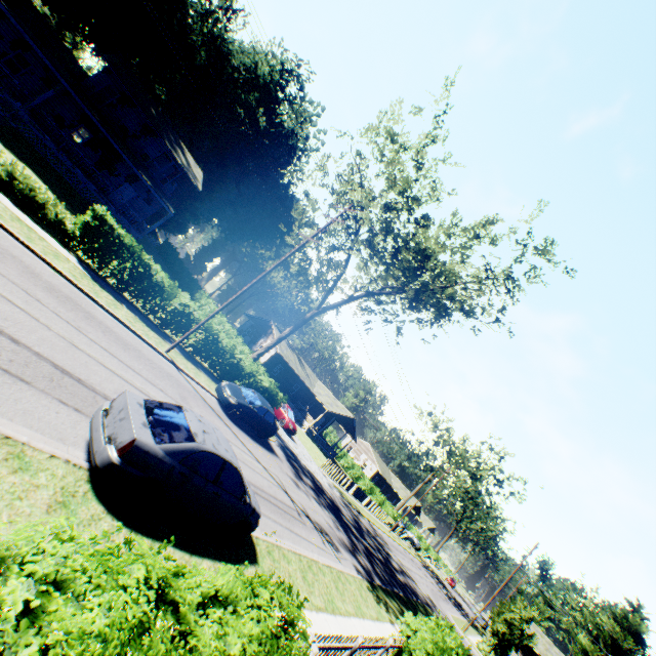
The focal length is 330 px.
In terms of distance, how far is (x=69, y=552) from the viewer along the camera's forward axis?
247cm

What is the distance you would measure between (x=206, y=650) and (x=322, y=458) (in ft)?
130

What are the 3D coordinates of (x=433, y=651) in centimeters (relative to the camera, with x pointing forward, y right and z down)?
(962, 308, 949)

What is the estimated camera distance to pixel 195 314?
18.4 metres

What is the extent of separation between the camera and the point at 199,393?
15586 mm

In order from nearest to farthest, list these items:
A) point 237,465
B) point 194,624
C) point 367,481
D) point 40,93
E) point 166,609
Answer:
point 194,624, point 166,609, point 237,465, point 40,93, point 367,481

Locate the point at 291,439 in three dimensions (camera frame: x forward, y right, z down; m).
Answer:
(30.17, -3.35, 10.23)

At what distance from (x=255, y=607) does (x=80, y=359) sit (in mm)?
7517

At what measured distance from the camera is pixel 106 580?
8.52 feet

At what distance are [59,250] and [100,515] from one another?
40.0 feet

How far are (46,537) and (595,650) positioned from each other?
7238 centimetres

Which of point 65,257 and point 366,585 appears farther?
point 366,585

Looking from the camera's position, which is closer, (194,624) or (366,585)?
(194,624)

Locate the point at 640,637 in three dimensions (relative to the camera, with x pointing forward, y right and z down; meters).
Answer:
(45.41, 43.21, 42.78)

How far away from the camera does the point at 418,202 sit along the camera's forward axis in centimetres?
1977

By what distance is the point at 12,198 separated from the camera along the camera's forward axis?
41.5ft

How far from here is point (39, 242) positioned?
38.8ft

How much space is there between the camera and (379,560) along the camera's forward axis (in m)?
23.5

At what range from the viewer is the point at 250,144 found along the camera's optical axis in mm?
48531

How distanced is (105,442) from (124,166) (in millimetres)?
31932

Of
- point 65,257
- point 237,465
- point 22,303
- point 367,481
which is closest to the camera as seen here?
point 237,465

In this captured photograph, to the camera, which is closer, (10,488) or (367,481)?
(10,488)

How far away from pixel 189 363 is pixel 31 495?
13545 mm
